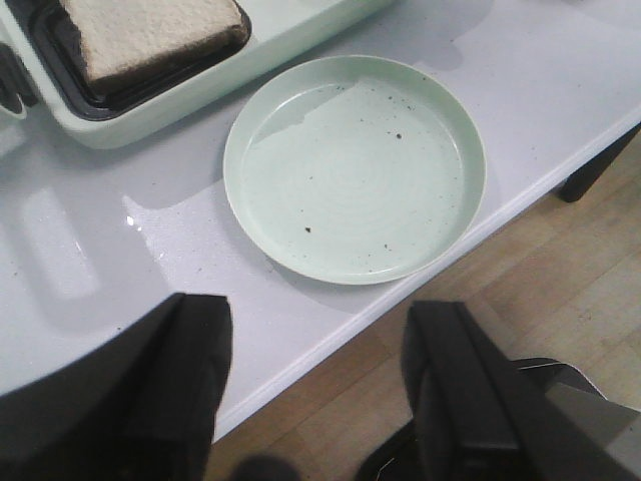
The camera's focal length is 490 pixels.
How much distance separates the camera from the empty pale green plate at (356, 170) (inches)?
Approximately 14.3in
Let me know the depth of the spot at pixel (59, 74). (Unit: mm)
Approximately 336mm
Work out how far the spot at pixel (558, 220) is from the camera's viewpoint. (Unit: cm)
Approximately 113.5cm
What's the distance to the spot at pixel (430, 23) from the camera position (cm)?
Approximately 42.5cm
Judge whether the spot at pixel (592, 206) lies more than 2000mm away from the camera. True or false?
False
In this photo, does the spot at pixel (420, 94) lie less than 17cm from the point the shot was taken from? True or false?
False
